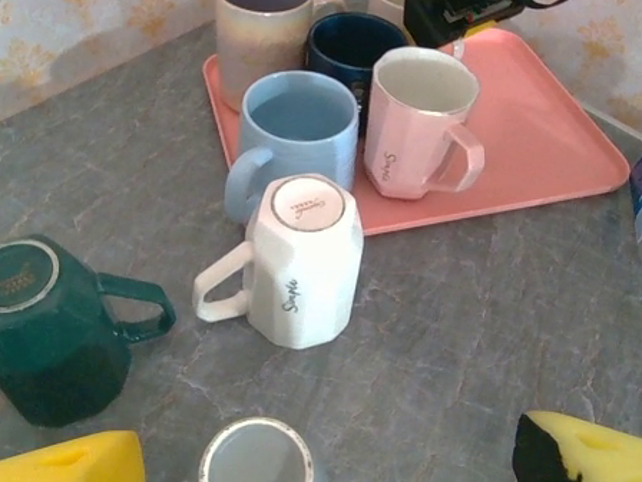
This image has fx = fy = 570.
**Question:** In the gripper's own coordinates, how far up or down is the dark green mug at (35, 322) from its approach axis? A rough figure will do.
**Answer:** Down 0.09 m

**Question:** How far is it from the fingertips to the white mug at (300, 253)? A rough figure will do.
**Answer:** 0.24 m

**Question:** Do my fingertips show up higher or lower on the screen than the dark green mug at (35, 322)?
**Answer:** Lower

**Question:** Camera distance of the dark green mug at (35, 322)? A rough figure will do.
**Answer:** 0.29 m

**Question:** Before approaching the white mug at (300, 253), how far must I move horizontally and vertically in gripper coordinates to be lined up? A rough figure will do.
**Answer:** Left 0.02 m; down 0.08 m

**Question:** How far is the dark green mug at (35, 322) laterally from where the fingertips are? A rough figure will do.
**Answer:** Left 0.15 m

